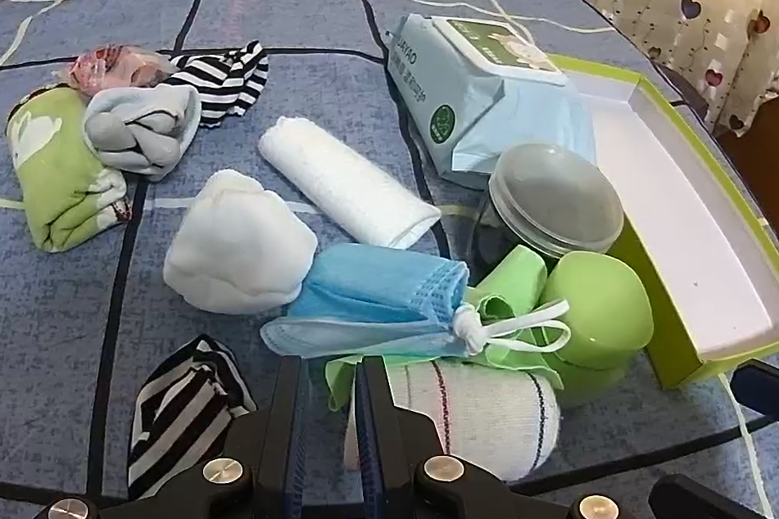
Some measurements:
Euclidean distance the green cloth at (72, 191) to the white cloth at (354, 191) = 143 mm
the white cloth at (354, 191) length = 103 mm
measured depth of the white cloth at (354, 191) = 258 mm
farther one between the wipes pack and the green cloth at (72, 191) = the wipes pack
